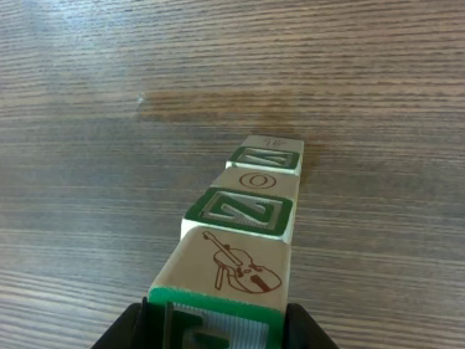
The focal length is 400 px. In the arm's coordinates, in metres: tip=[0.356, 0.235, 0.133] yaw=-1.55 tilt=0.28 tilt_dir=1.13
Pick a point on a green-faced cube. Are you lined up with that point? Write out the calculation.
Green-faced cube: at (218, 287)
Where the gripper would land: (216, 323)
Offset right in the image: about 0.001 m
Offset up in the image: about 0.011 m
Image right, in the arm's axes = (cos(yaw), sin(yaw)) = (cos(-1.55), sin(-1.55)) = (0.021, -1.000)
Image up, in the arm's axes = (-sin(yaw), cos(yaw)) = (1.000, 0.021)
Move = offset right * image right + offset up * image up = 0.001 * (0.021, -1.000) + 0.011 * (1.000, 0.021) = (0.011, -0.001) m
Target = tip + move = (0.356, 0.235) + (0.011, -0.001) = (0.367, 0.234) m
Length of the move = sqrt(0.011^2 + (-0.001)^2) = 0.011 m
Lined up (within 0.02 m)? 0.011 < 0.02, so yes
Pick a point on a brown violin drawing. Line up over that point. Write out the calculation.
Brown violin drawing: at (252, 280)
Where the gripper would land: (216, 323)
Offset right in the image: about 0.008 m
Offset up in the image: about 0.011 m
Image right, in the arm's axes = (cos(yaw), sin(yaw)) = (cos(-1.55), sin(-1.55)) = (0.021, -1.000)
Image up, in the arm's axes = (-sin(yaw), cos(yaw)) = (1.000, 0.021)
Move = offset right * image right + offset up * image up = 0.008 * (0.021, -1.000) + 0.011 * (1.000, 0.021) = (0.011, -0.008) m
Target = tip + move = (0.356, 0.235) + (0.011, -0.008) = (0.367, 0.227) m
Length of the move = sqrt(0.011^2 + (-0.008)^2) = 0.014 m
Lined up before moving (within 0.02 m)? 0.014 < 0.02, so yes
